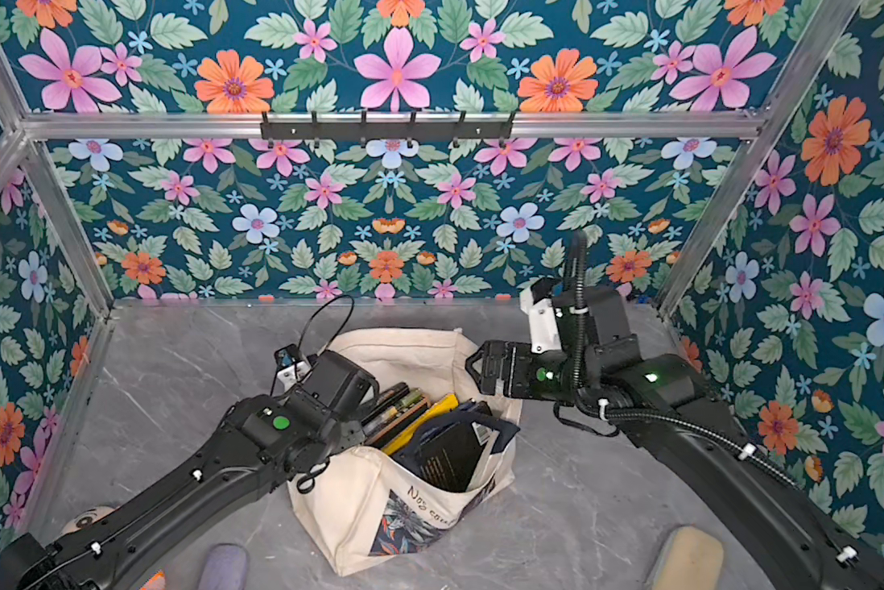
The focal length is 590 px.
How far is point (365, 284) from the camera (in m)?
1.231
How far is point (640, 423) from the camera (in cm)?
53.5
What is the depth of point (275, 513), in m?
0.933
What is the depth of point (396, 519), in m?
0.844
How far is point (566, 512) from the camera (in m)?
0.943
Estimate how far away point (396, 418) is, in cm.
89.6
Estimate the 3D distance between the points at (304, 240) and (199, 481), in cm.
73.1
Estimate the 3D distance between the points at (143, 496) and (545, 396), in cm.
44.2
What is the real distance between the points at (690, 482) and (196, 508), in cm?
42.5
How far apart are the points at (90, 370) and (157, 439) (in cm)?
26.0
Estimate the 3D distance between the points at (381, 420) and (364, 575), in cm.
23.1
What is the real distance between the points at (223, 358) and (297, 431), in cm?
61.7
